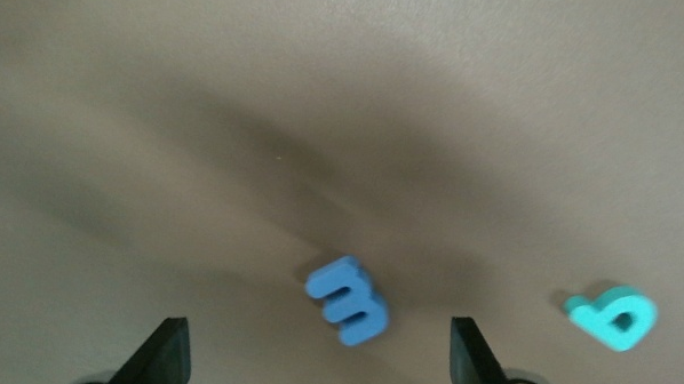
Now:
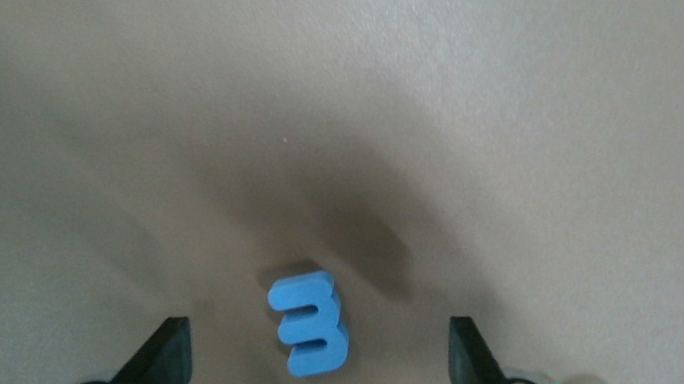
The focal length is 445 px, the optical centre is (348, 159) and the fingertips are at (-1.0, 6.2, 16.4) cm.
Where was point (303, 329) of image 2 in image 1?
[344, 307]
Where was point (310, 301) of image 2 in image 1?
[342, 284]
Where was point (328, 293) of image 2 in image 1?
[355, 273]
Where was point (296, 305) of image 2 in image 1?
[332, 290]
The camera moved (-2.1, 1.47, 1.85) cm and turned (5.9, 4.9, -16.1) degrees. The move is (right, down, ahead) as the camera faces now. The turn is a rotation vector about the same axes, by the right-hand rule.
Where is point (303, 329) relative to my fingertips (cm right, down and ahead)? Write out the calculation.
Match in image 1: (344, 307)
Lens distortion: small
Corrected for the turn = (344, 307) rotated by (-5.9, -4.9, 16.1) degrees = (256, 348)
Parallax in x = 256 − 303 = -47 px
Pixels from centre = 256 − 348 = -92 px
Depth = (focal length × move right − pixels from centre × move ahead) ÷ parallax = (445 × (-2.1) − (-92) × 1.85) ÷ (-47) = (-934.5 − (-170.2)) ÷ (-47) = -764.3 ÷ (-47) = 16.3 cm
Right of the camera = (x − centre x) × depth ÷ focal length = (303 − 348) × 16.3 ÷ 445 = -1.6 cm
Down from the camera = (y − centre y) × depth ÷ focal length = (329 − 159) × 16.3 ÷ 445 = 6.2 cm
From the fingertips = (right, down, depth) − fingertips = (-1.6, 6.2, 16.3) − (-1.0, 6.2, 16.4) = (-0.6, 0.0, -0.1) cm
Is that point where the fingertips would close? yes
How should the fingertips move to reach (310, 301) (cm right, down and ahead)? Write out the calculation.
Match in image 1: (342, 284)
Lens distortion: small
Corrected for the turn = (342, 284) rotated by (-5.9, -4.9, 16.1) degrees = (261, 323)
Parallax in x = 261 − 310 = -49 px
Pixels from centre = 261 − 348 = -87 px
Depth = (focal length × move right − pixels from centre × move ahead) ÷ parallax = (445 × (-2.1) − (-87) × 1.85) ÷ (-49) = (-934.5 − (-160.95)) ÷ (-49) = -773.55 ÷ (-49) = 15.8 cm
Right of the camera = (x − centre x) × depth ÷ focal length = (310 − 348) × 15.8 ÷ 445 = -1.3 cm
Down from the camera = (y − centre y) × depth ÷ focal length = (301 − 159) × 15.8 ÷ 445 = 5.0 cm
From the fingertips = (right, down, depth) − fingertips = (-1.3, 5.0, 15.8) − (-1.0, 6.2, 16.4) = (-0.3, -1.2, -0.6) cm
Is that point where the fingertips would close? maybe
